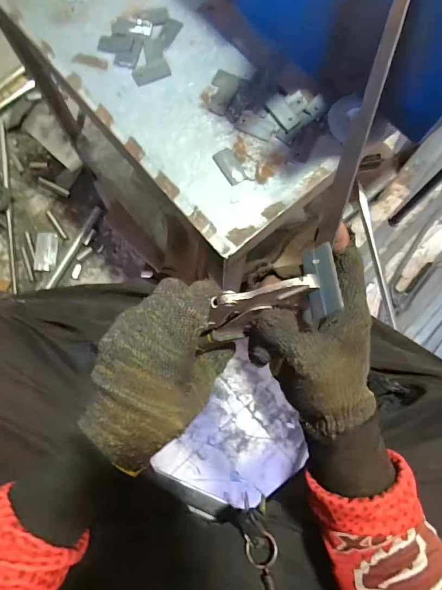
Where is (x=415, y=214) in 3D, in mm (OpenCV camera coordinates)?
(533, -220, 1006)

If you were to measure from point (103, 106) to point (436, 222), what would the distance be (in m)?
0.916

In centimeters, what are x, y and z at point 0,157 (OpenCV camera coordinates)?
(-61.5, -38.5, 102.4)

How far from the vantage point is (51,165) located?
101.2 centimetres

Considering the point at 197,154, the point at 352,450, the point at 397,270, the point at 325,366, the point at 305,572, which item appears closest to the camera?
the point at 325,366

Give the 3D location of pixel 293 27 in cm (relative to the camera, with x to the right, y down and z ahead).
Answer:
(9.5, -35.2, 48.2)

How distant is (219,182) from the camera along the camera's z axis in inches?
18.05

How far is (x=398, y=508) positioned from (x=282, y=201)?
0.332m

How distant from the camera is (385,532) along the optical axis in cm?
28.9

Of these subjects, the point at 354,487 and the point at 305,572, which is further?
the point at 305,572

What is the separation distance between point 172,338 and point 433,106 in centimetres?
35.4

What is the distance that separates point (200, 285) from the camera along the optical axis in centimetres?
27.0

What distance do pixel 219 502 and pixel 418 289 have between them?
2.399 feet

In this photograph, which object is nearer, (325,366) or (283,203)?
(325,366)

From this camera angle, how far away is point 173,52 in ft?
1.649

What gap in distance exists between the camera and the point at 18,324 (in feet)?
1.321

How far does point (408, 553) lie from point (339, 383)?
15.7 centimetres

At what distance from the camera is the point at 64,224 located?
3.248ft

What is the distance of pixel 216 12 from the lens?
515 mm

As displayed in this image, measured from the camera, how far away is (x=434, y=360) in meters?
0.500

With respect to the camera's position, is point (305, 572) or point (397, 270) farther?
point (397, 270)

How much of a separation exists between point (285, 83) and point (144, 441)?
45.8cm

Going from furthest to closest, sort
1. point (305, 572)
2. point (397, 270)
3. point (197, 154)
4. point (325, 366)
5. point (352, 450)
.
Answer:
1. point (397, 270)
2. point (197, 154)
3. point (305, 572)
4. point (352, 450)
5. point (325, 366)
